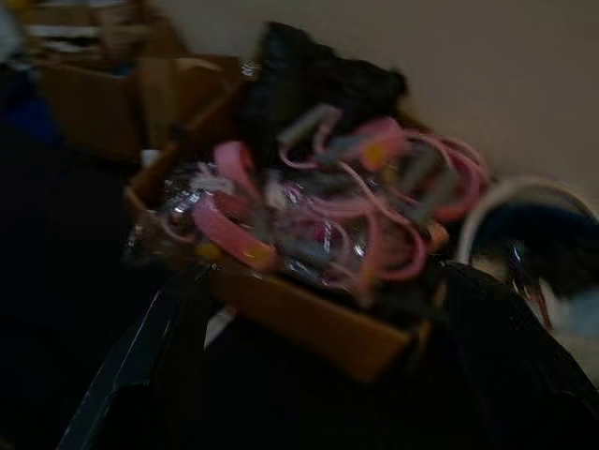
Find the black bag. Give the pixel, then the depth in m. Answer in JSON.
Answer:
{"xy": [313, 81], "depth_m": 0.656}

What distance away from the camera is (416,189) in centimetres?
56.6

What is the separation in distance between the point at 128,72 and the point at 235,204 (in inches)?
21.74

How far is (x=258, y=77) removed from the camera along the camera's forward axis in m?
0.692

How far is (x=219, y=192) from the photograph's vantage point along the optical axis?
20.80 inches

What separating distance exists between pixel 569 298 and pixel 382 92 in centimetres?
45.1

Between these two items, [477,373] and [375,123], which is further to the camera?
[375,123]

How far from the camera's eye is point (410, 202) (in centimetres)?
55.0

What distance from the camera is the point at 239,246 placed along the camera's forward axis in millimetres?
520

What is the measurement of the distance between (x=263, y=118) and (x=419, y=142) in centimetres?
26.7

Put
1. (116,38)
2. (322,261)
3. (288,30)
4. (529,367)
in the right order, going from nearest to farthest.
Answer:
(529,367)
(322,261)
(288,30)
(116,38)

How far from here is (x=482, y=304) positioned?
3.41 inches

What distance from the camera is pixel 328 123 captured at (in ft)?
2.043

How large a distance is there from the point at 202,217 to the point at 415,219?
0.292m

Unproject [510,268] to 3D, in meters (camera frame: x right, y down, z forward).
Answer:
(0.348, 0.081, 0.635)

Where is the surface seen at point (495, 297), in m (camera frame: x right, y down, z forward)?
(0.044, 0.017, 0.086)

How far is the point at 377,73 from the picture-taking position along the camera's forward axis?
0.685 metres

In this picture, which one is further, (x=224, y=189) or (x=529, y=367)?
(x=224, y=189)
